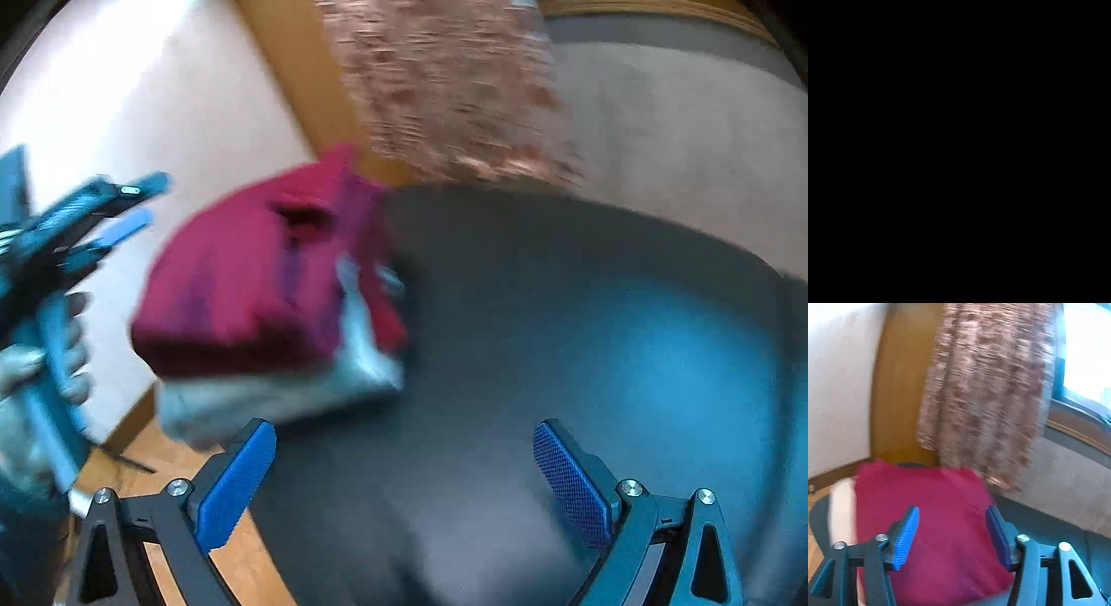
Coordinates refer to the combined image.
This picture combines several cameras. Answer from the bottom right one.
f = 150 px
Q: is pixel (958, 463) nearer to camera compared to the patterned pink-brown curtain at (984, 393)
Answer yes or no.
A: No
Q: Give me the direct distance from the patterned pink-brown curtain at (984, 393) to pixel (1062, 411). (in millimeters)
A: 365 millimeters
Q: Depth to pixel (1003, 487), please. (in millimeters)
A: 613 millimeters
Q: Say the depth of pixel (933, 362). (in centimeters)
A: 64.4 centimeters
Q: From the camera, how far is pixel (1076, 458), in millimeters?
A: 550 millimeters
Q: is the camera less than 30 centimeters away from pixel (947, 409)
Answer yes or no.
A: No
